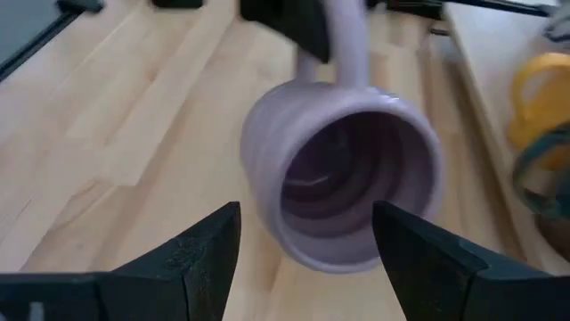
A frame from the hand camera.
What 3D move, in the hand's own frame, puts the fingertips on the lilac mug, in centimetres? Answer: right: 2.0 centimeters, then up: 0.7 centimeters, then forward: 5.1 centimeters
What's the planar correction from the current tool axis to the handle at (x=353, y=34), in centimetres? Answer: right: 1.8 centimeters, then up: 6.3 centimeters
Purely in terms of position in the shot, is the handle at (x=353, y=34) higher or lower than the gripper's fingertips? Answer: higher
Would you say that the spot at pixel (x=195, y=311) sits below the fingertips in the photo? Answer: yes
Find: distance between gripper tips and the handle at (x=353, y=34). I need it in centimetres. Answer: 7.3 centimeters
